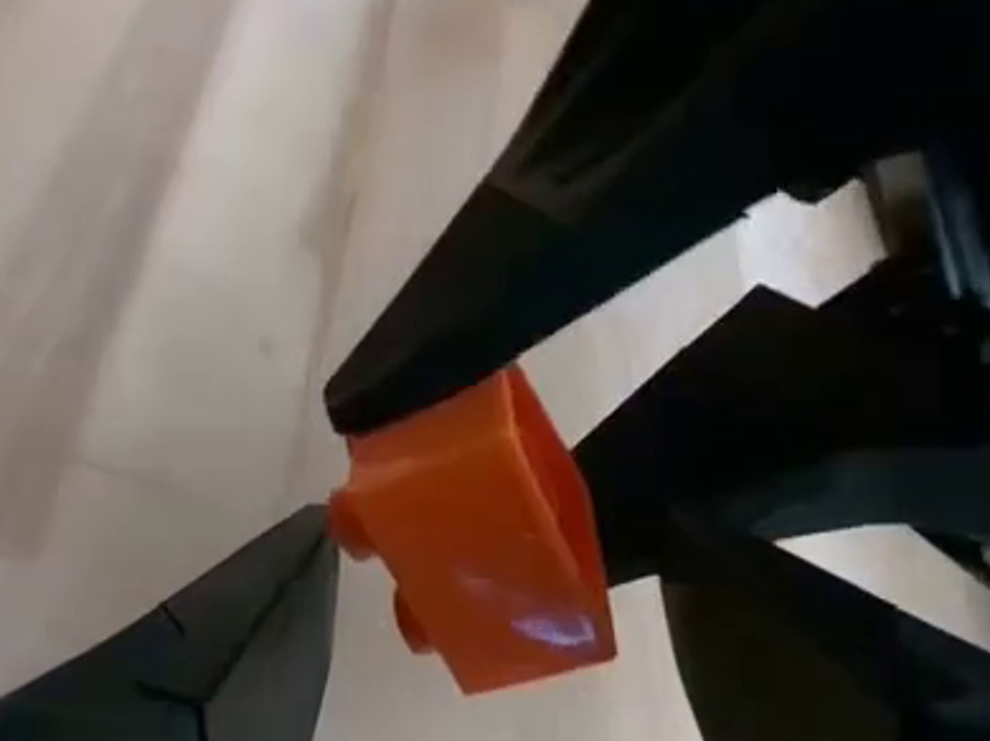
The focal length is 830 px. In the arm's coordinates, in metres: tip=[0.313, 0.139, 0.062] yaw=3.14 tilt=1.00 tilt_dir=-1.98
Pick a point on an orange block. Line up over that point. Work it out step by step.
Orange block: pixel (465, 503)
Where the gripper would land: (495, 531)
Error right in the image: about -0.015 m
Error up in the image: about -0.004 m
Image right, in the arm's axes = (cos(yaw), sin(yaw)) = (cos(3.14), sin(3.14)) = (-1.000, 0.002)
Image up, in the arm's axes = (-sin(yaw), cos(yaw)) = (-0.002, -1.000)
Move = error right * image right + error up * image up = -0.015 * (-1.000, 0.002) + (-0.004) * (-0.002, -1.000) = (0.015, 0.004) m
Goal = tip + move = (0.313, 0.139) + (0.015, 0.004) = (0.328, 0.143) m
Length of the move = sqrt(0.015^2 + 0.004^2) = 0.016 m
Lined up already (within 0.02 m)? 0.016 < 0.02, so yes
